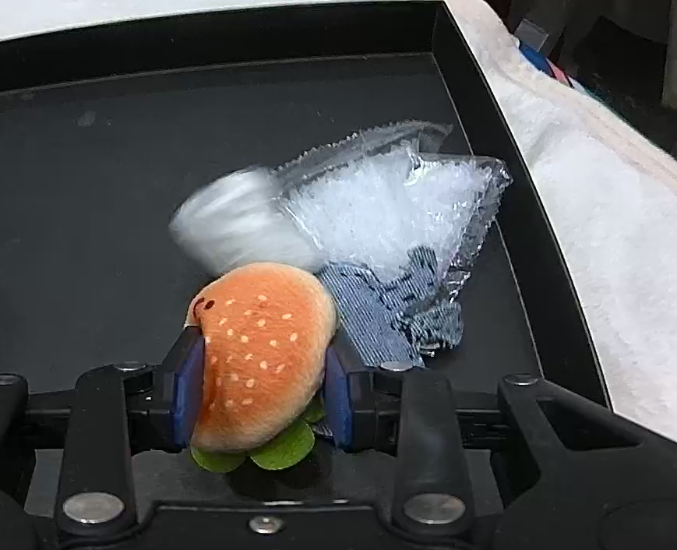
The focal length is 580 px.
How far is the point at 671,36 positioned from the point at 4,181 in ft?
1.983

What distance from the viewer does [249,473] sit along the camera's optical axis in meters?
0.179

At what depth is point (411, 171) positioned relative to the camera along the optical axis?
211mm

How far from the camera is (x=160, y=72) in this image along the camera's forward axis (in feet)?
0.921

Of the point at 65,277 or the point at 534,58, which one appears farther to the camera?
the point at 534,58

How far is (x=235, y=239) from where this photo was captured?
173mm

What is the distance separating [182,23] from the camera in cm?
26.4

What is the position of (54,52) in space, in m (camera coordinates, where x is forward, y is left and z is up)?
(0.262, 0.148, 0.115)

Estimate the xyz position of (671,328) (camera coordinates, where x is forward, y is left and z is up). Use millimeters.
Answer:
(209, -136, -25)

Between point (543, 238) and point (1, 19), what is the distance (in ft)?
1.258

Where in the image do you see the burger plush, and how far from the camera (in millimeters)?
(262, 356), 125 millimeters

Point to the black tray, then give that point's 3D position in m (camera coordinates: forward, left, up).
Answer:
[125,147], at (0.253, 0.099, 0.058)

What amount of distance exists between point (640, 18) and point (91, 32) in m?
0.701

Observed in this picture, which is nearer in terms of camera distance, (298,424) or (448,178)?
(298,424)

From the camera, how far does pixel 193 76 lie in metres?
0.280

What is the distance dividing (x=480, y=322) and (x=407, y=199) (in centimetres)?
5.3

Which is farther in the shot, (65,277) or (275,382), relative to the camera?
(65,277)

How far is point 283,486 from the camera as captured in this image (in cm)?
17.8

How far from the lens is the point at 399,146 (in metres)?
0.217
